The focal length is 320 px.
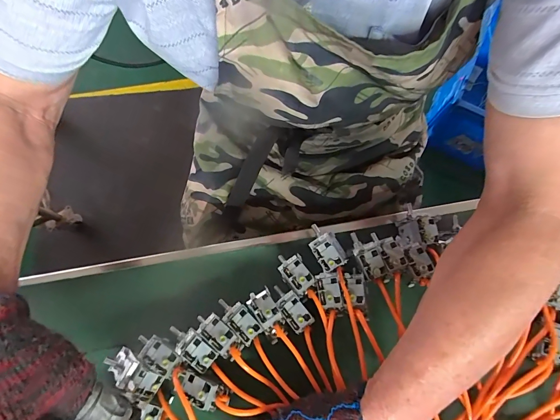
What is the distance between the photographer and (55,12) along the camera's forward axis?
0.234 m

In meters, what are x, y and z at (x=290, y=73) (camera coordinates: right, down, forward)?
(0.009, -0.120, 0.280)

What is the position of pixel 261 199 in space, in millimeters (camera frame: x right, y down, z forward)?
(-27, -16, 481)

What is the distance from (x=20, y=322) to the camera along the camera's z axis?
21.8cm

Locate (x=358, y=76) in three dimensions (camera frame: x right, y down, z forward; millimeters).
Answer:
(71, -121, 289)

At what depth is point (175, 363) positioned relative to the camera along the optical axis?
0.312m

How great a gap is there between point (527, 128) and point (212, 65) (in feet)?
0.847

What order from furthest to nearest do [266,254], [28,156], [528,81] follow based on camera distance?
1. [266,254]
2. [28,156]
3. [528,81]

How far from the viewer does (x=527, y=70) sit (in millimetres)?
203

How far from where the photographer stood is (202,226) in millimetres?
491

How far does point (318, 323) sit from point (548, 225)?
212mm

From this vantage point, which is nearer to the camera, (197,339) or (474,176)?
(197,339)

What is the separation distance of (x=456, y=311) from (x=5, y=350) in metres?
0.310

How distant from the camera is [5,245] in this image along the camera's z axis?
24.7cm

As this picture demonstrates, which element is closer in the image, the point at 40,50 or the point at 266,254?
the point at 40,50

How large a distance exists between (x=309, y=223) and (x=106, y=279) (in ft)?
0.913

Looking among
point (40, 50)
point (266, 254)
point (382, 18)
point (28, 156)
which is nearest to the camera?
point (382, 18)

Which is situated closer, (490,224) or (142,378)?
(490,224)

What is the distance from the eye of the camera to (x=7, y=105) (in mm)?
279

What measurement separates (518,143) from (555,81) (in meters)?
0.043

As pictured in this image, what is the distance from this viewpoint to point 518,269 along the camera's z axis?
221 millimetres

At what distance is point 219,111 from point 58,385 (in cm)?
36.8

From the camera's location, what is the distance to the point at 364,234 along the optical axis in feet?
1.262
